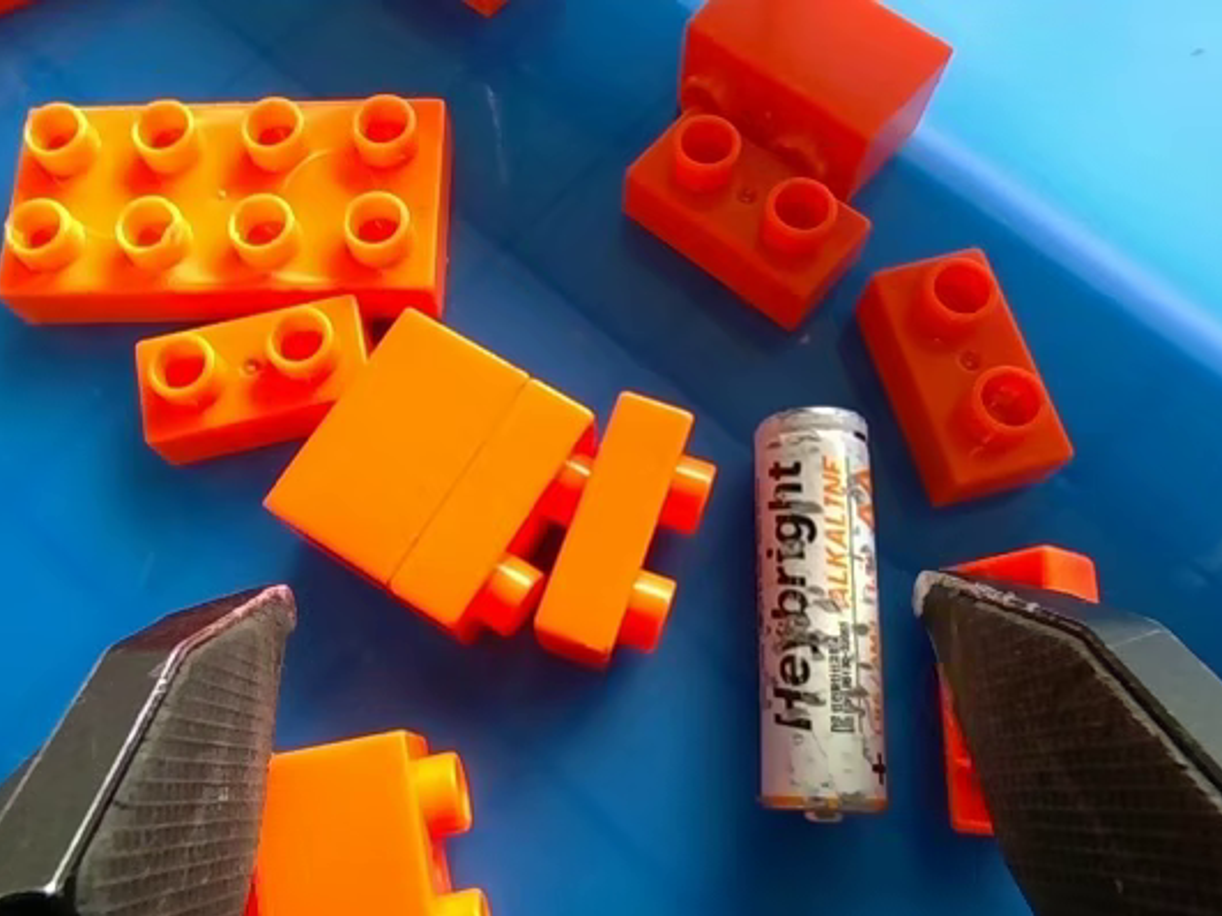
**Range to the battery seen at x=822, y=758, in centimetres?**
The battery seen at x=822, y=758 sits about 10.0 cm away.

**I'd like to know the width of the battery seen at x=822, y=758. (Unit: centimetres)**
Something like 1.3 cm.

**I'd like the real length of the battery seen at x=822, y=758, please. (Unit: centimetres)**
Best guess, 4.9 cm.

